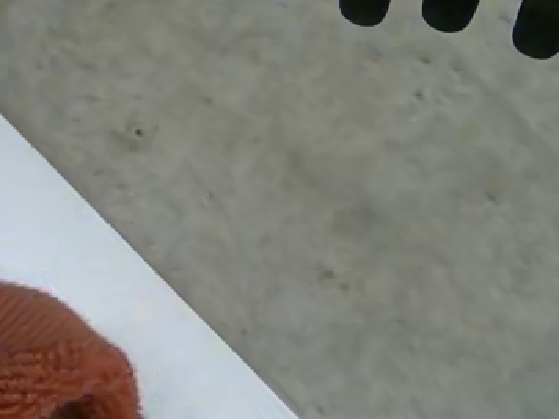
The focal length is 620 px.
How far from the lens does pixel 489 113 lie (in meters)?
0.541

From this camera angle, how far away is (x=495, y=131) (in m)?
0.543

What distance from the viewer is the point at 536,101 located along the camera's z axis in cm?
53.5

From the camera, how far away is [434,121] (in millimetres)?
549

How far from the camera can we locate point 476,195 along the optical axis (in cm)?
55.2

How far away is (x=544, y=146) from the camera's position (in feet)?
1.767

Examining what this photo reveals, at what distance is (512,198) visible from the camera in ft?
1.799

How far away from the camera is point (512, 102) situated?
537 millimetres
